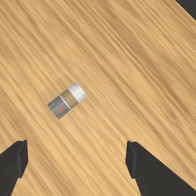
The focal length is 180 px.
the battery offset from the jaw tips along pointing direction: 11.6 centimetres
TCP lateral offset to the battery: 1.4 centimetres to the left
